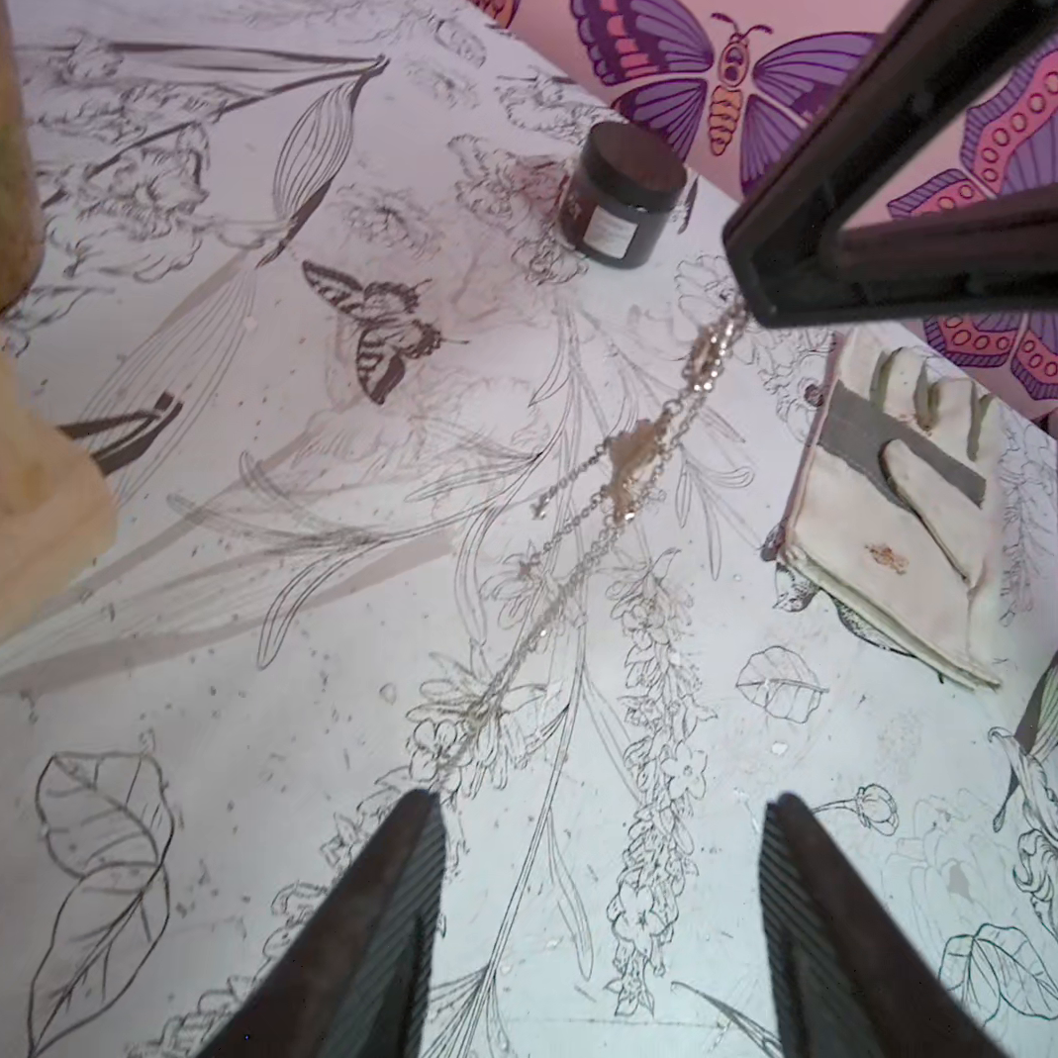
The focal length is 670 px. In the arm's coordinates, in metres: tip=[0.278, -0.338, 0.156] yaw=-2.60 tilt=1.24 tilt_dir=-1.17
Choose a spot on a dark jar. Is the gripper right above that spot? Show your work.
Dark jar: at (625, 200)
Spot straight below the gripper: (423, 975)
Offset right in the picture ≈ 0.049 m
Offset up in the picture ≈ 0.363 m
Picture right, in the arm's axes = (cos(yaw), sin(yaw)) = (cos(-2.60), sin(-2.60)) = (-0.857, -0.516)
Picture up, in the arm's axes = (-sin(yaw), cos(yaw)) = (0.516, -0.857)
Move = offset right · picture right + offset up · picture up = 0.049 · (-0.857, -0.516) + 0.363 · (0.516, -0.857) = (0.145, -0.336) m
Goal = tip + move = (0.278, -0.338) + (0.145, -0.336) = (0.423, -0.674) m
Length of the move = √(0.145² + (-0.336)²) = 0.366 m
Lined up (within 0.02 m)? 0.366 ≥ 0.02, so no
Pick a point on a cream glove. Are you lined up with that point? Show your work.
Cream glove: at (904, 480)
Spot straight below the gripper: (423, 975)
Offset right in the picture ≈ 0.258 m
Offset up in the picture ≈ 0.248 m
Picture right, in the arm's axes = (cos(yaw), sin(yaw)) = (cos(-2.60), sin(-2.60)) = (-0.857, -0.516)
Picture up, in the arm's axes = (-sin(yaw), cos(yaw)) = (0.516, -0.857)
Move = offset right · picture right + offset up · picture up = 0.258 · (-0.857, -0.516) + 0.248 · (0.516, -0.857) = (-0.093, -0.346) m
Goal = tip + move = (0.278, -0.338) + (-0.093, -0.346) = (0.185, -0.684) m
Length of the move = √((-0.093)² + (-0.346)²) = 0.358 m
Lined up (within 0.02 m)? 0.358 ≥ 0.02, so no
